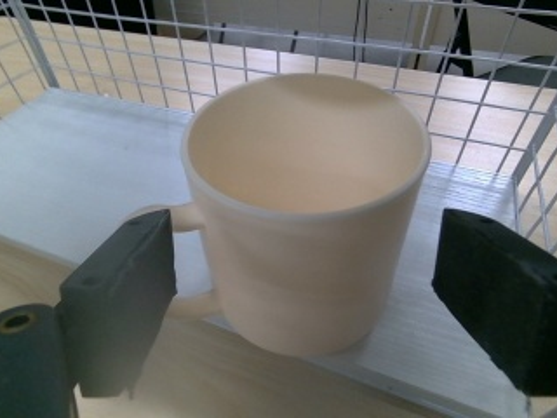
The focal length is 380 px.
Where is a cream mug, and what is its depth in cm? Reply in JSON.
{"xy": [305, 147], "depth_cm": 16.4}
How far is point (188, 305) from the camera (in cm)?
15.5
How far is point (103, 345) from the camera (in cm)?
6.5
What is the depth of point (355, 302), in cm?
13.2
